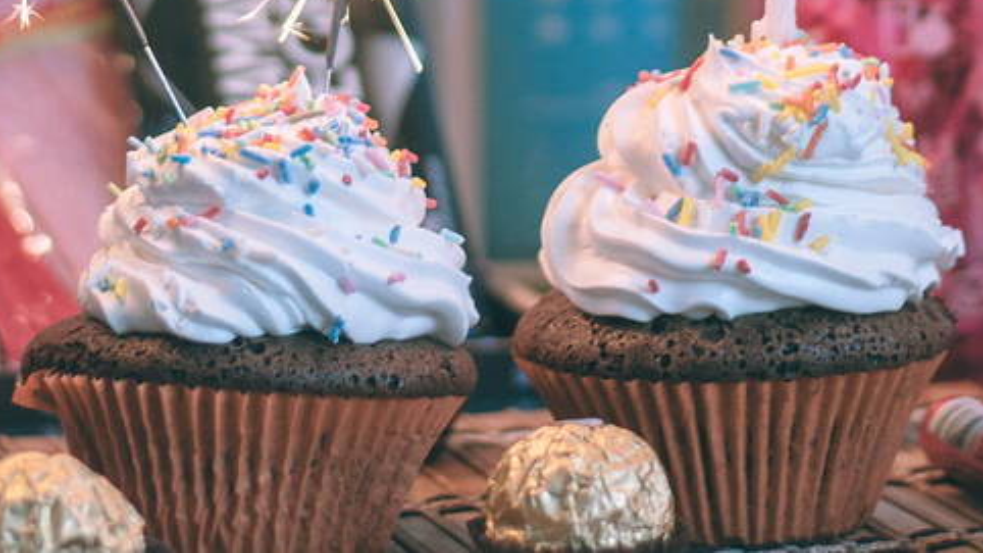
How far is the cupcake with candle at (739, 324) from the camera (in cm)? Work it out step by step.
Edges: (739, 38), (739, 547)
Actual size ≈ 8.2 cm
Size in pixels = 547 - 38 = 509 px
Focal length ≈ 3390 px
Depth = focal length · actual size / size in pixels = 3390 · 8.2 / 509 = 54.6 cm
